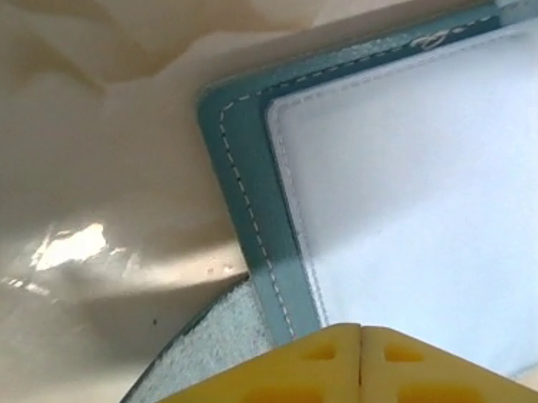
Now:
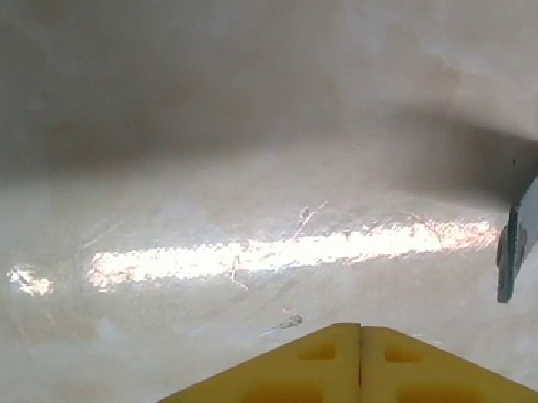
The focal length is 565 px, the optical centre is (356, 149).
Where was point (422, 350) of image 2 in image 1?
on the gripper
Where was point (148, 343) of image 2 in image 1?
out of view
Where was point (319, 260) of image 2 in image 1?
out of view
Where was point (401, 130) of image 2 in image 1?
out of view
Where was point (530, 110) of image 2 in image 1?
[147, 259]
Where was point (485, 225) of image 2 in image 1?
hidden
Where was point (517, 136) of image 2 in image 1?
[143, 292]
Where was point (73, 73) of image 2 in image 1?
out of view
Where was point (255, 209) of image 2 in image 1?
out of view
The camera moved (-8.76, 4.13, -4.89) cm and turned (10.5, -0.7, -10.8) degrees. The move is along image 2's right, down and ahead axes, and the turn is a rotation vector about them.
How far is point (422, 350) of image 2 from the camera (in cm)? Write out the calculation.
In image 1: it moves with the camera, so can't triangulate
Depth by eye ≈ 8.2 cm
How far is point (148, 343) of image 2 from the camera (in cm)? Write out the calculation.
In image 1: out of view, so can't triangulate
Depth by eye ≈ 13.6 cm
